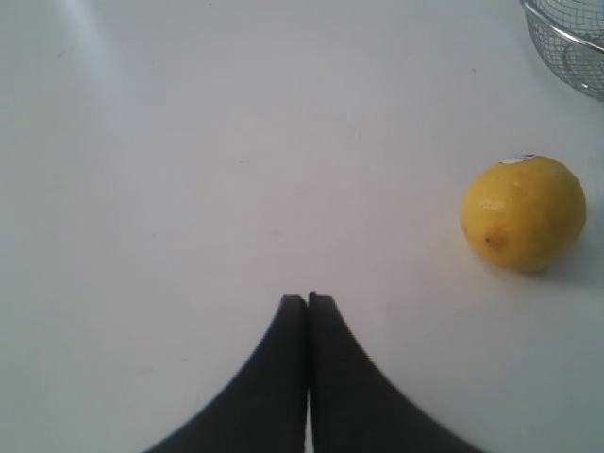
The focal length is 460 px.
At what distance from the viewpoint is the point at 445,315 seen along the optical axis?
0.774ft

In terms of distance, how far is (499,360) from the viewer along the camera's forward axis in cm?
21.9

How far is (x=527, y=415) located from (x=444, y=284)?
0.070 m

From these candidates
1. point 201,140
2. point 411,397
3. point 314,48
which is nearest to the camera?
point 411,397

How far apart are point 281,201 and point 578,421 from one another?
18.7cm

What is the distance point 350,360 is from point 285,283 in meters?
0.170

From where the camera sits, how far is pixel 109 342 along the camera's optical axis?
0.771 feet

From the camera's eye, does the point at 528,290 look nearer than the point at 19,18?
Yes

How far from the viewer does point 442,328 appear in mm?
231

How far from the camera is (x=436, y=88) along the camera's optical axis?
36.6 cm

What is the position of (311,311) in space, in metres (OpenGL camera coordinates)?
(0.003, -0.024, -0.105)

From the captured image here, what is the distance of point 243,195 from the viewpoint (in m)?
0.299

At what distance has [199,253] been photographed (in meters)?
0.270

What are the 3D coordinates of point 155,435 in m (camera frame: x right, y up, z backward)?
(-0.063, -0.101, -0.205)

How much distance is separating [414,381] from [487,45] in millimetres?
309

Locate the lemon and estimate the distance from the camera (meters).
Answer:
[523,211], 0.216 meters

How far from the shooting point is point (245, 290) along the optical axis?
25.1 centimetres

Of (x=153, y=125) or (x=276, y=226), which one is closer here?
(x=276, y=226)
